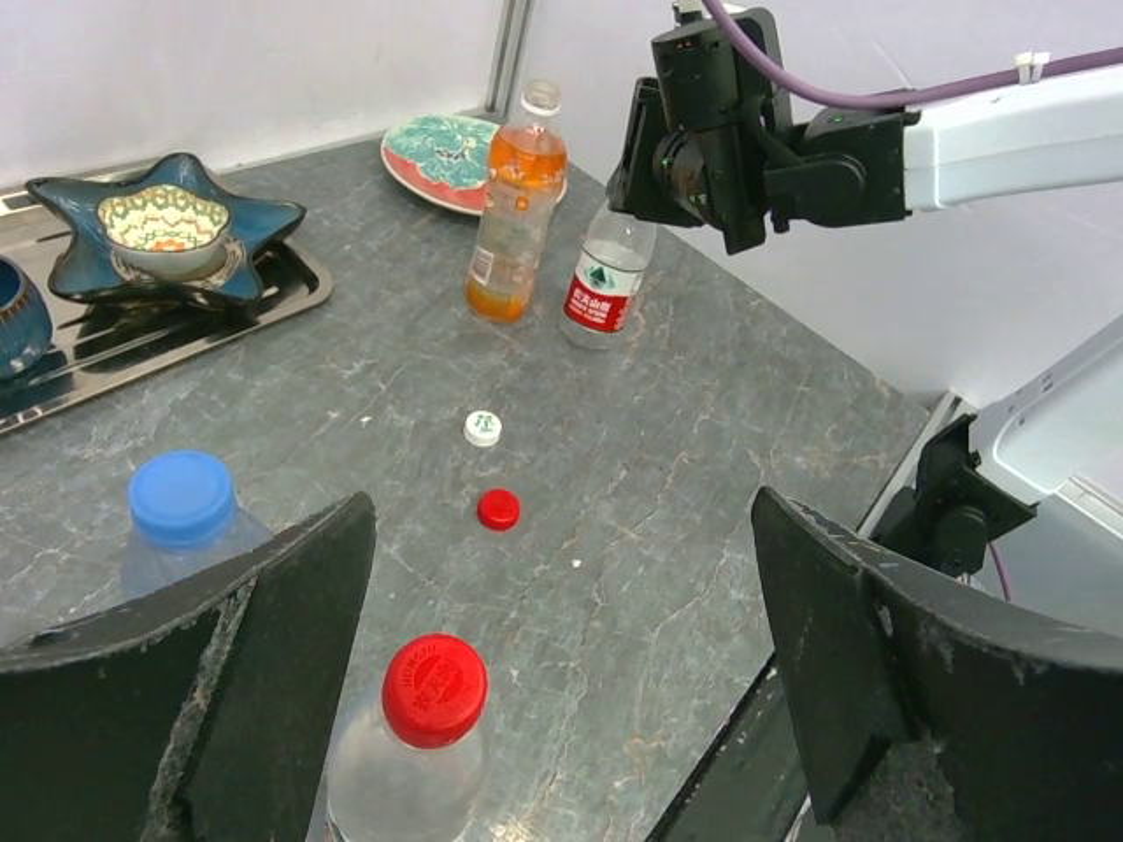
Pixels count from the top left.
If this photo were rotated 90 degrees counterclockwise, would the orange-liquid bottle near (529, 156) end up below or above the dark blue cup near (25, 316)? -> Above
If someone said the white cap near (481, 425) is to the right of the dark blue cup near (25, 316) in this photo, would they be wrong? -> No
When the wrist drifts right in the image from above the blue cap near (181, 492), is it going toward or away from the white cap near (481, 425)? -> Toward
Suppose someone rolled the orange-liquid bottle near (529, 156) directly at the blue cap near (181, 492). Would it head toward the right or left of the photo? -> Left
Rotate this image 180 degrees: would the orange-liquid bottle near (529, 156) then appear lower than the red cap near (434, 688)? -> Yes
